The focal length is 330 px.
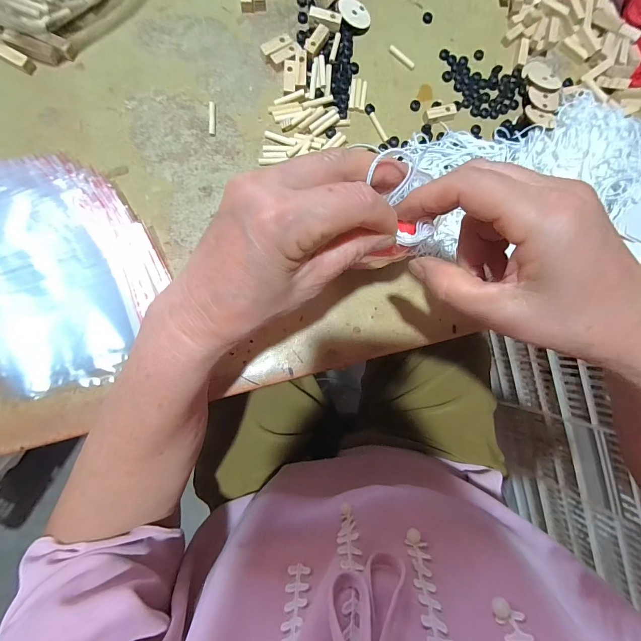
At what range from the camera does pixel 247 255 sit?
15.1 cm

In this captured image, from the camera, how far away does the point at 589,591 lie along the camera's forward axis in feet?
0.73

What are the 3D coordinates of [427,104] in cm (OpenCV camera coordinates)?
(10.5, -21.2, 32.6)

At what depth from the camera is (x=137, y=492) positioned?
0.775 ft

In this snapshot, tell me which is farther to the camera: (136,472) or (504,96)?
(504,96)

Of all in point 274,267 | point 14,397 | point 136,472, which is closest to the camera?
point 274,267

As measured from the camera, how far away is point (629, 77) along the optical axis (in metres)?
0.34

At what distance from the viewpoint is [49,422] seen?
26.5 cm

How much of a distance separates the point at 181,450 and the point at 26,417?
138 millimetres

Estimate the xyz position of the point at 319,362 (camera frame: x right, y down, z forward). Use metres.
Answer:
(-0.001, 0.037, 0.291)

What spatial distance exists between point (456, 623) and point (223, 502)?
28.2 centimetres

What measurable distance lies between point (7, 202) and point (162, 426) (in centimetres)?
22.6

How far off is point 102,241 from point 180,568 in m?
0.28

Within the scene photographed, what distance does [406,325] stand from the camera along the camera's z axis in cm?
30.1

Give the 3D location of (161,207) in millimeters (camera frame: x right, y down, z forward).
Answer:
(-139, -98, 290)

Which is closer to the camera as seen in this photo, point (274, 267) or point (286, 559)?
point (274, 267)

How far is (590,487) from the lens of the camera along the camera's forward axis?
524 mm

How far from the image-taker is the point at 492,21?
345 millimetres

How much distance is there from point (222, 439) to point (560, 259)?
1.247 ft

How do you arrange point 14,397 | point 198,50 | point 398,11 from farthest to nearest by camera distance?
point 398,11 → point 198,50 → point 14,397

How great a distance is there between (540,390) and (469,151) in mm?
481

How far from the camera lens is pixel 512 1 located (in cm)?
33.7

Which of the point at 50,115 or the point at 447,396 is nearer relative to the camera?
the point at 50,115
